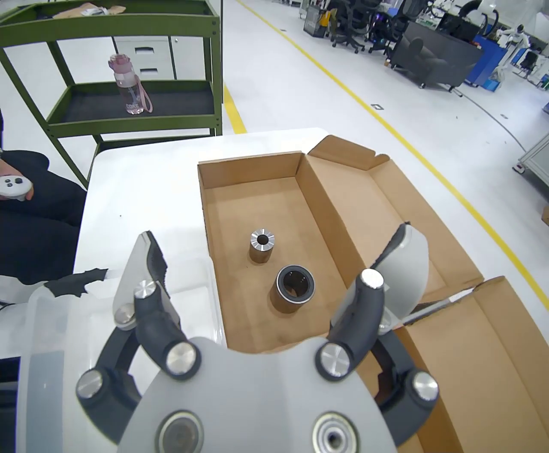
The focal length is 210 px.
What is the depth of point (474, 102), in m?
2.571
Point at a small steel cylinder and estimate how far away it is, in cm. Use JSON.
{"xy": [262, 240], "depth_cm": 32.2}
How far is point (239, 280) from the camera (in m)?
0.324
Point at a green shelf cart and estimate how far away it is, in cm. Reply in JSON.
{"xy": [88, 109], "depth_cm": 82.6}
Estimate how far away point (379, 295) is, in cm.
7.7
